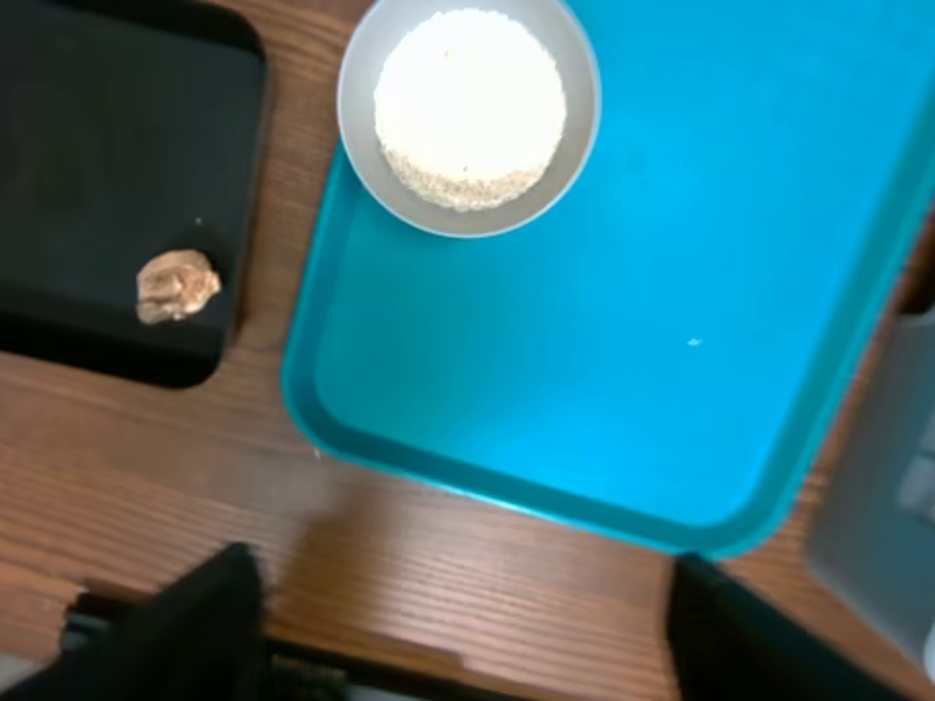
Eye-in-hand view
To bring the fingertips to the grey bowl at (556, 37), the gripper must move 43 mm right, 74 mm up and 264 mm forward.
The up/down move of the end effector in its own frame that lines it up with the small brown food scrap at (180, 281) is 42 mm down.
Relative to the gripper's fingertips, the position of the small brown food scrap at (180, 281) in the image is higher.
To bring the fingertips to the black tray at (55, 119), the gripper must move 218 mm left, 37 mm up and 282 mm forward.
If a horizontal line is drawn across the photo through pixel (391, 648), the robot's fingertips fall above it.
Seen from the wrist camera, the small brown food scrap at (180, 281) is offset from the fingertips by 152 mm left.
